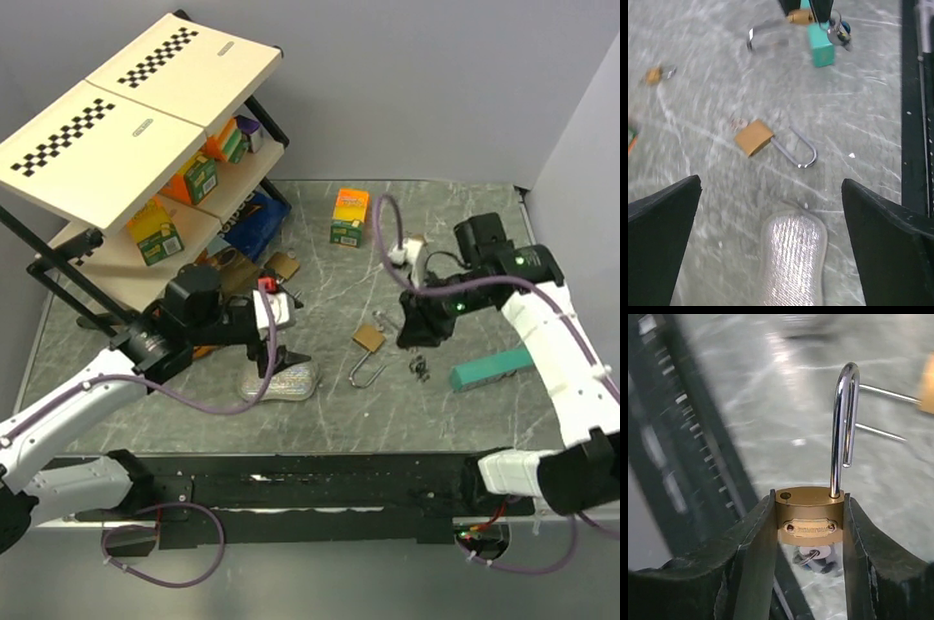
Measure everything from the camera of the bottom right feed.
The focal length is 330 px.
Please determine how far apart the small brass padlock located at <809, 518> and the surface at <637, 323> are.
It comes to 39.4 centimeters.
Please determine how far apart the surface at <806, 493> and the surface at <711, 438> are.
It comes to 28.8 centimeters.
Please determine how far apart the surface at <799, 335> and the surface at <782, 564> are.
It comes to 26.4 centimeters.
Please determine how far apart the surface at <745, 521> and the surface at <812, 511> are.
It comes to 3.3 centimeters.
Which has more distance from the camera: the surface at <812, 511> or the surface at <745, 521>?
The surface at <812, 511> is more distant.
